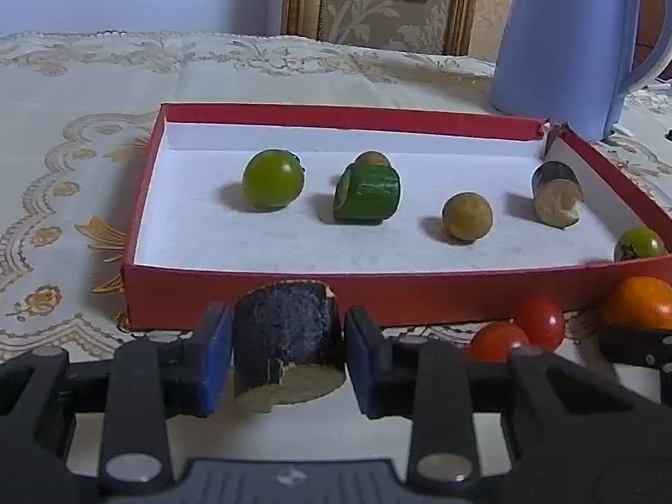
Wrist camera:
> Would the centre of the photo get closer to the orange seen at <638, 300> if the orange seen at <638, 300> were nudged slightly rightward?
No.
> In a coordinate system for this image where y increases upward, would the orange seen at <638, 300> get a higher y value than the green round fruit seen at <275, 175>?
No.
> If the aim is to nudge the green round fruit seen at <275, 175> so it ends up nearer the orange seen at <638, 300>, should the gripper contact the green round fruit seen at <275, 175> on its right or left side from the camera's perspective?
Left.
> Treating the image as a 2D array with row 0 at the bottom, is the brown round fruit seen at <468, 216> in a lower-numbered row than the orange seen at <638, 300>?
No.
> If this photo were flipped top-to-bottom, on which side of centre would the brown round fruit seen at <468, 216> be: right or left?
Right.
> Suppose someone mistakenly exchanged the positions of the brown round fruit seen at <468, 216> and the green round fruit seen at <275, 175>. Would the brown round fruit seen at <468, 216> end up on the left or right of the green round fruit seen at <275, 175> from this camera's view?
Left.
